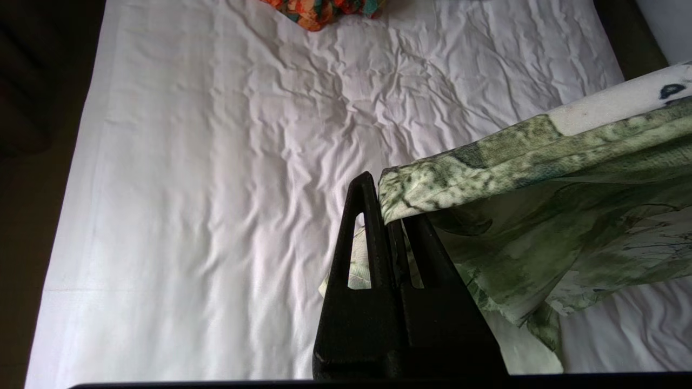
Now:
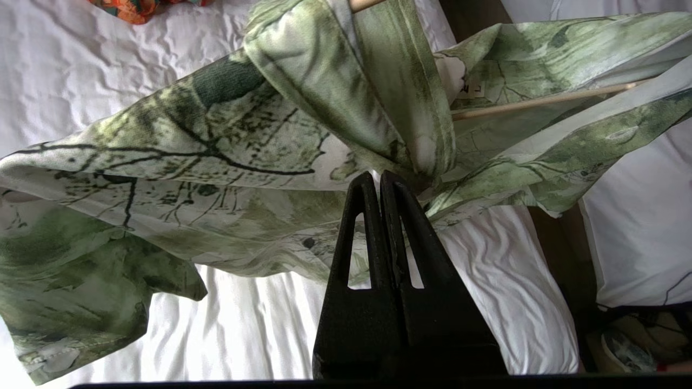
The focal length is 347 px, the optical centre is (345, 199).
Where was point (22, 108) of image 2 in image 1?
[211, 100]
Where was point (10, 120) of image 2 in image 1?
[201, 110]
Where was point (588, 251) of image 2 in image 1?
out of view
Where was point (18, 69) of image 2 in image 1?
[211, 64]
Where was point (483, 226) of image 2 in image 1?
[660, 287]
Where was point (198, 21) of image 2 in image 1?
[367, 33]
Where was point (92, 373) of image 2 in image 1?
[251, 371]
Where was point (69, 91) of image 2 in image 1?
[250, 88]
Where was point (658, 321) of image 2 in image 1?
out of view
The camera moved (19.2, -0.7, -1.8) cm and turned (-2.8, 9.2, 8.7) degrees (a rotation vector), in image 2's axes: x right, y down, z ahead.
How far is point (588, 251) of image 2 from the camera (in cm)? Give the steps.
Same point in image 1: out of view, so can't triangulate
Depth ~ 124.4 cm
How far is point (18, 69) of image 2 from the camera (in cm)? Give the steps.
Same point in image 1: (211, 64)
Lens distortion: small
Without the rotation = (211, 64) rotated by (2.8, -9.2, -8.7) degrees = (116, 60)
Parallax in x = 116 - 18 = 98 px
Pixels from centre = 116 - 345 = -229 px
Depth = (focal length * move right - pixels from centre * move ahead) / parallax = (347 * 19.2 - (-229) * (-1.8)) / 98 = (6662.4 - 412.2) / 98 = 6250.2 / 98 = 63.8 cm
